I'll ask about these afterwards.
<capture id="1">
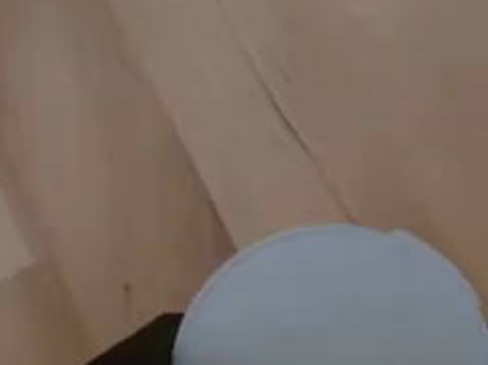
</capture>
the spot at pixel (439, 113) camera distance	153 mm.
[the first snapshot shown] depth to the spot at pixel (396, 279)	80 mm.
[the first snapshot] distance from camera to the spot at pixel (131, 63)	182 mm.
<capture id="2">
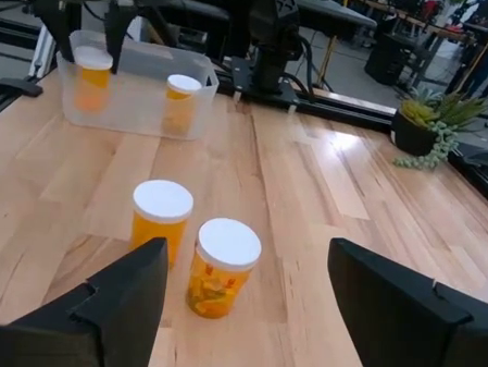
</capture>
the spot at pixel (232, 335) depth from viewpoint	263 mm.
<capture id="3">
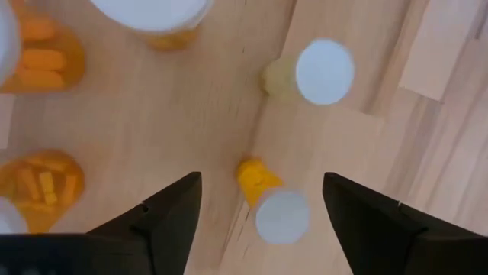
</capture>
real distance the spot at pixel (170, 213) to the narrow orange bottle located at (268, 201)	51 mm.
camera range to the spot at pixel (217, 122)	159 mm.
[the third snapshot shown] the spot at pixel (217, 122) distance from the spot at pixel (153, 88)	43 mm.
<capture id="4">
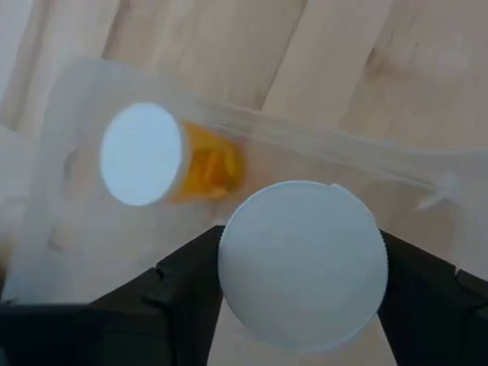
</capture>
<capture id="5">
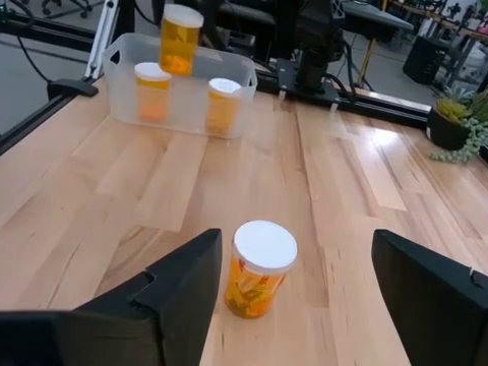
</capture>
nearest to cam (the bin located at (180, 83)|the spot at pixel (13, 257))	The spot at pixel (13, 257).
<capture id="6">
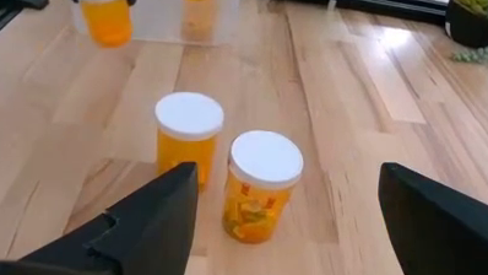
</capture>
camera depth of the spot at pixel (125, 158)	319 mm.
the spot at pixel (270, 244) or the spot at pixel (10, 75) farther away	The spot at pixel (10, 75).
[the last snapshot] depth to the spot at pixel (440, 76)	520 mm.
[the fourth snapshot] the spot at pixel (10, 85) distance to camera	278 mm.
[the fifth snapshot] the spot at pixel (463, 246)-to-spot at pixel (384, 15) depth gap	618 mm.
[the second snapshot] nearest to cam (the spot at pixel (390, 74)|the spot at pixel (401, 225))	The spot at pixel (401, 225).
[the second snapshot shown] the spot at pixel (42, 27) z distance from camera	524 mm.
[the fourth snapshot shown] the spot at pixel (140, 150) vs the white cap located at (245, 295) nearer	The white cap located at (245, 295).
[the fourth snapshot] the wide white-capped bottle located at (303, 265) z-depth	79 mm.
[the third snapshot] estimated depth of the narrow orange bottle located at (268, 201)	108 mm.
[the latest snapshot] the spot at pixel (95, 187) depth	294 mm.
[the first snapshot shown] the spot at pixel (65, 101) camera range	184 mm.
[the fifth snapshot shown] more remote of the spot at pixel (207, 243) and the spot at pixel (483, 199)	The spot at pixel (483, 199).
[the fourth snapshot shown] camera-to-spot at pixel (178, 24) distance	217 mm.
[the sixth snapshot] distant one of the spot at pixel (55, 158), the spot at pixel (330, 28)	The spot at pixel (330, 28).
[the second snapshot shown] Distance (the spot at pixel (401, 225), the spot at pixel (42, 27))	588 mm.
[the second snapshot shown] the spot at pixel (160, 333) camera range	246 mm.
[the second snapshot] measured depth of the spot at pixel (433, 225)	477 mm.
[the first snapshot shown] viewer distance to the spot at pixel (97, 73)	183 mm.
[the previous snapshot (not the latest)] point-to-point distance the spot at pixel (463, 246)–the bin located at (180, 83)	416 mm.
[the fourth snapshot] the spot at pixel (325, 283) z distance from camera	78 mm.
